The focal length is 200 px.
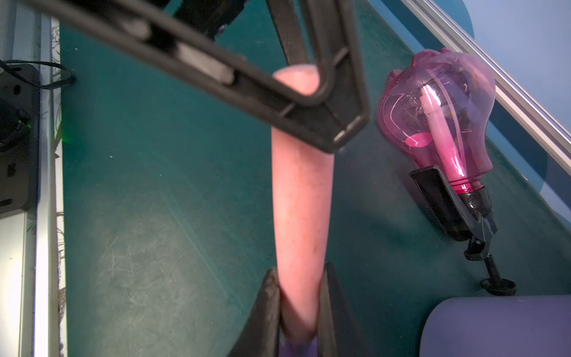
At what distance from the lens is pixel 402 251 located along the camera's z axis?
0.934 ft

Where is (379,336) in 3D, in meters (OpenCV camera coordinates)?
(0.109, 0.180, 0.233)

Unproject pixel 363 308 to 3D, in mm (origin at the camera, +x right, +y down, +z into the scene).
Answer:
(94, 156, 242)

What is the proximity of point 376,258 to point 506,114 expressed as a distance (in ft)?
1.28

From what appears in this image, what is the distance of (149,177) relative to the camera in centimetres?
25.2

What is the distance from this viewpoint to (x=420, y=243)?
0.30m

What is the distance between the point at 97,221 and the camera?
0.22 meters

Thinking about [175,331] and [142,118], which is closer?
[175,331]

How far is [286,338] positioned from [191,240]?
0.631ft

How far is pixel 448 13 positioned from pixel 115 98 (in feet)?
2.25

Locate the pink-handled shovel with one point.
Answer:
(300,200)

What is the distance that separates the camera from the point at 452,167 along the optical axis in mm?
275

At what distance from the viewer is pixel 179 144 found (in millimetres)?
279

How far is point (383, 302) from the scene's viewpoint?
250 millimetres

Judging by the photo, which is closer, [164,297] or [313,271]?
[313,271]

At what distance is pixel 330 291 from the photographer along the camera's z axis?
0.07 meters

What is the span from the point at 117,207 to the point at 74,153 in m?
0.09

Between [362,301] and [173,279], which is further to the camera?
[362,301]
